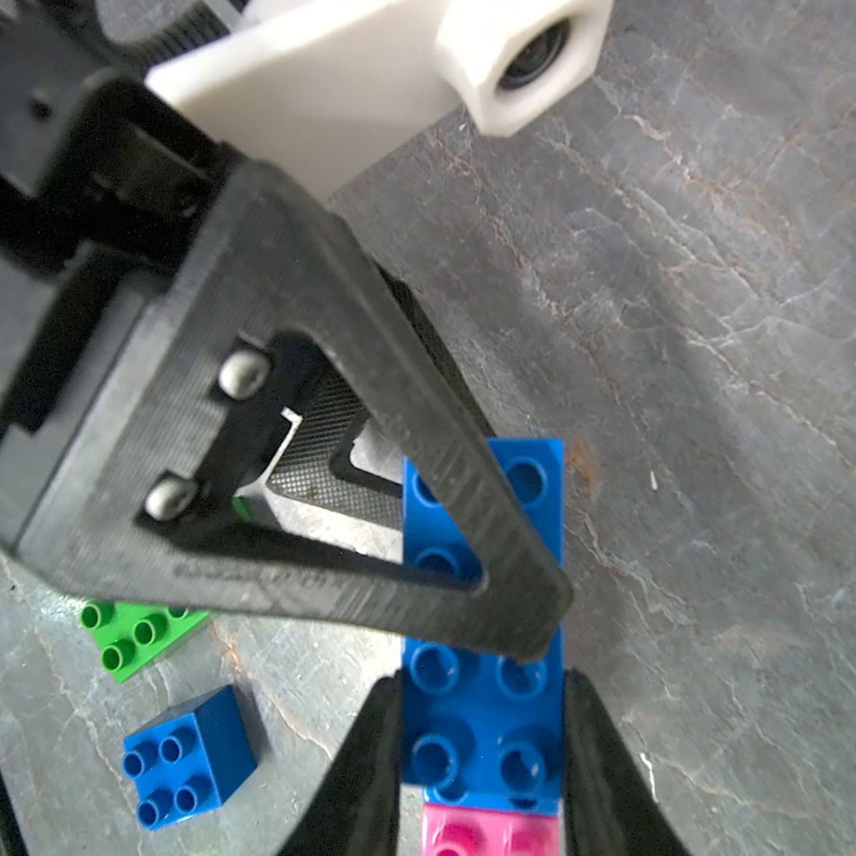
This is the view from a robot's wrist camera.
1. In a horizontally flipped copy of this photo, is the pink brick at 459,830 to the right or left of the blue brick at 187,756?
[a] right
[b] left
b
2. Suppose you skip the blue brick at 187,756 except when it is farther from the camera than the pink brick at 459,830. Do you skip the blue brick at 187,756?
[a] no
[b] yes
a
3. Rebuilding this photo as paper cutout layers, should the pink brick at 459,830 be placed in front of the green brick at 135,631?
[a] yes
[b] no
a
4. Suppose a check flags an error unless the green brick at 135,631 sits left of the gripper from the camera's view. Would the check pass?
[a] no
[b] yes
b
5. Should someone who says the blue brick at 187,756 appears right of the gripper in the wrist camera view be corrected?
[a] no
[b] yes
b
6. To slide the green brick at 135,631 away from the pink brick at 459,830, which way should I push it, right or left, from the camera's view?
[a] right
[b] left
b
